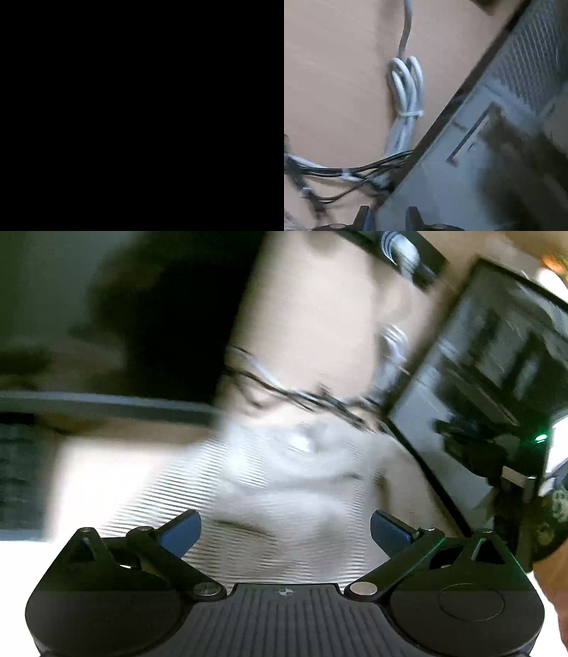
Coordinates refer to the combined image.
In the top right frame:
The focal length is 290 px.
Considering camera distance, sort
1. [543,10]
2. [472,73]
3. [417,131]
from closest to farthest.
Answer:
[543,10], [472,73], [417,131]

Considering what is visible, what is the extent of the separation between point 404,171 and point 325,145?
115 mm

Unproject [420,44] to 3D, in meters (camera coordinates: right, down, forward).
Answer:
(-0.006, -0.086, 0.343)

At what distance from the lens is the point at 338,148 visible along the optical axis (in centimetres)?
37.6

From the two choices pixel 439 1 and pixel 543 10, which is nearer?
pixel 543 10

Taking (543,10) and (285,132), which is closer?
(543,10)

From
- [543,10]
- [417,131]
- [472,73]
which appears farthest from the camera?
[417,131]

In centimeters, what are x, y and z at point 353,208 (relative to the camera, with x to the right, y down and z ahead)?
(-8.7, 11.2, 32.7)

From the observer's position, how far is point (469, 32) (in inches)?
13.75

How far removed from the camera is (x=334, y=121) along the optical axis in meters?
0.363

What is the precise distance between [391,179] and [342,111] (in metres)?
0.109

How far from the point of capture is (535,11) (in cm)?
26.5

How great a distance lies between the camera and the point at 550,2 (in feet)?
0.833

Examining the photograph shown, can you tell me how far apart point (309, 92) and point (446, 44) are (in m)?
0.181

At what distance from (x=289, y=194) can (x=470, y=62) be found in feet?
0.887

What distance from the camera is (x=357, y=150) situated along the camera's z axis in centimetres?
38.5

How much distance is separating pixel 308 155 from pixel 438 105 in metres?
0.186

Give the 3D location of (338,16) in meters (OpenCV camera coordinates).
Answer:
(-0.099, -0.118, 0.313)

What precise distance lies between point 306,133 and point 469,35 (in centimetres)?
24.5

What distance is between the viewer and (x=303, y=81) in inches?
13.10

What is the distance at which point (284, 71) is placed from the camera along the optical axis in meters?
0.321

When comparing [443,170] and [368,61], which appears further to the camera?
[368,61]

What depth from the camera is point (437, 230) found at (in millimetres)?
97
